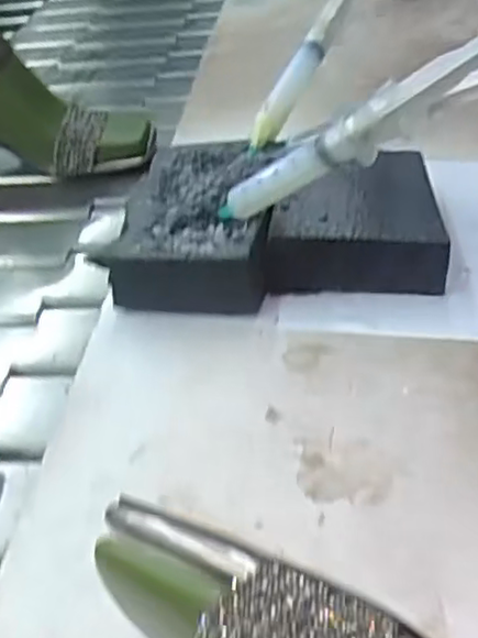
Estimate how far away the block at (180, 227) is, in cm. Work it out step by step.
Edges: (89, 256), (266, 256)
Physical size ≈ 9.7 cm
Size in pixels = 266 − 89 = 177 px
Focal length ≈ 770 px
Depth = focal length × physical size ÷ size in pixels = 770 × 9.7 ÷ 177 = 42.2 cm
